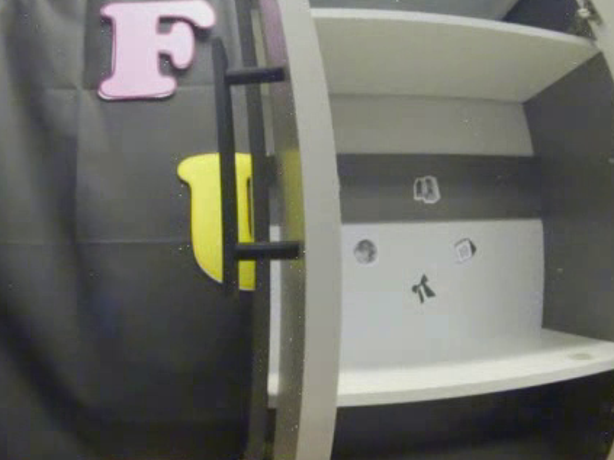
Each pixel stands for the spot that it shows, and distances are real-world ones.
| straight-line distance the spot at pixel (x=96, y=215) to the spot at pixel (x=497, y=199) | 765 mm |
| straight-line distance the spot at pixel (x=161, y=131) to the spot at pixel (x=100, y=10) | 443 mm |
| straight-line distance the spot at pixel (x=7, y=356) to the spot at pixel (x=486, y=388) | 891 mm |
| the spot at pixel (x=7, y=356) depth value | 788 mm |
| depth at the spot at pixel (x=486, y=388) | 460 mm |
